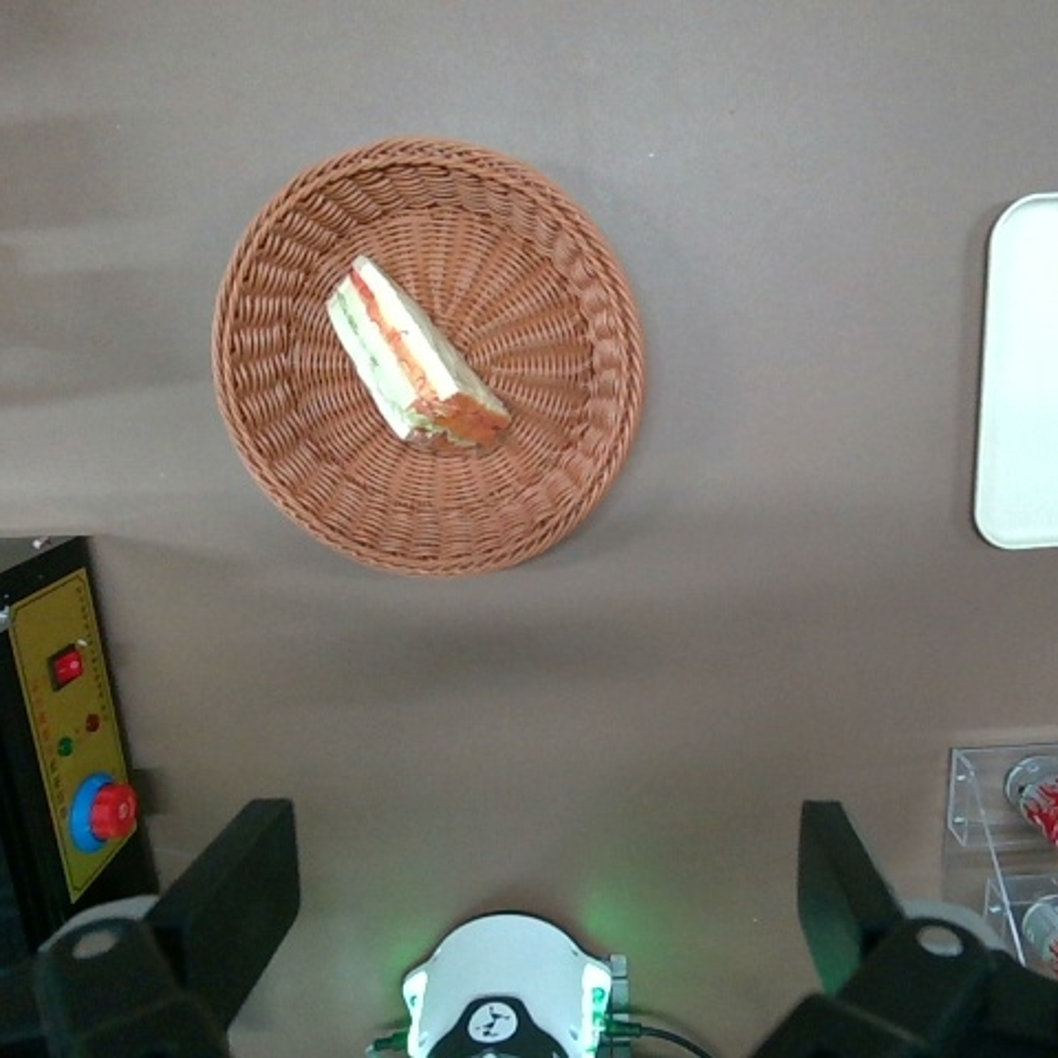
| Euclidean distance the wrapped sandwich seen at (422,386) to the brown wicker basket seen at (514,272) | 137 millimeters |
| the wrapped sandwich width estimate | 56 millimeters |
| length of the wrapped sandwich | 144 millimeters |
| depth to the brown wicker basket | 603 millimeters |
